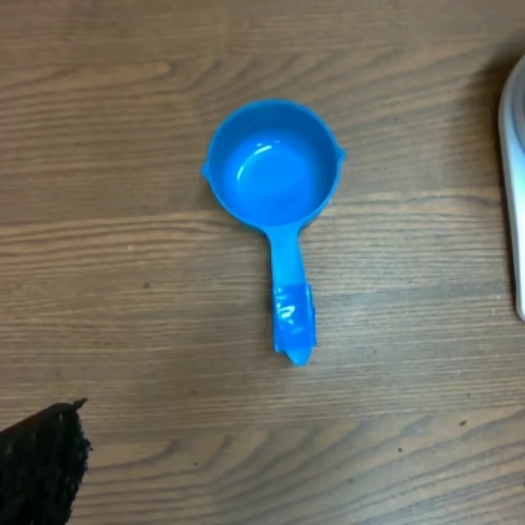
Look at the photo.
What's the approach-axis offset to the small smooth blue plastic scoop located at (271, 169) from the fingertips? approx. 27.7 centimetres
teleop check: sideways distance from claw to the small smooth blue plastic scoop located at (271, 169)? 3.3 centimetres to the left
